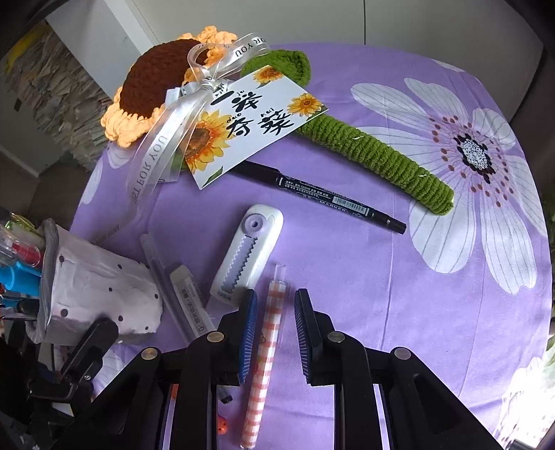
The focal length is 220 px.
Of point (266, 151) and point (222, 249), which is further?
point (266, 151)

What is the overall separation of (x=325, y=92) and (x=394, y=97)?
75mm

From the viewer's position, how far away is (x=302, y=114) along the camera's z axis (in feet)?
0.483

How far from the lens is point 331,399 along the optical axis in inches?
4.00

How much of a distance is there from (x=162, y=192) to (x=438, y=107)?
29.9cm

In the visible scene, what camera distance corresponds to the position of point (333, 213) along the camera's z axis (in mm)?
147

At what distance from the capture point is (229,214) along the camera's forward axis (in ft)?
0.532

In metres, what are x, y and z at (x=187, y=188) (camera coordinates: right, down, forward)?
(-0.079, -0.033, 0.180)

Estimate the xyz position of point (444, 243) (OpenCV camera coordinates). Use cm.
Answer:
(11.8, 1.1, 12.3)

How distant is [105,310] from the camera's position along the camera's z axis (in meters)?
0.091

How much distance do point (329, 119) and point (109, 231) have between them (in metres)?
0.238

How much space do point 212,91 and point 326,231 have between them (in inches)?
5.69

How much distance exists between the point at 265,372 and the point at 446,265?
0.457 feet

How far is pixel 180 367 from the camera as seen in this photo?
61 mm

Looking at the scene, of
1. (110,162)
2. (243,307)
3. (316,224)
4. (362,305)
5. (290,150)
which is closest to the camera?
(243,307)

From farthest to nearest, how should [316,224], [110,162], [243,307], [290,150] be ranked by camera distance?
[110,162] → [290,150] → [316,224] → [243,307]

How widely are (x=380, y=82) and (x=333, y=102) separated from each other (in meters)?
0.075

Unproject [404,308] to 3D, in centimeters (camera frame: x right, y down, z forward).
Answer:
(8.0, 5.2, 11.5)

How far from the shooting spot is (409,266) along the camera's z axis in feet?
0.406

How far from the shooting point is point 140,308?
0.394 ft

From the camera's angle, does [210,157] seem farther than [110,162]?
No

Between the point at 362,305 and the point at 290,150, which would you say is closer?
the point at 362,305

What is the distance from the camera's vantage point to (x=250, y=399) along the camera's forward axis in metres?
0.105
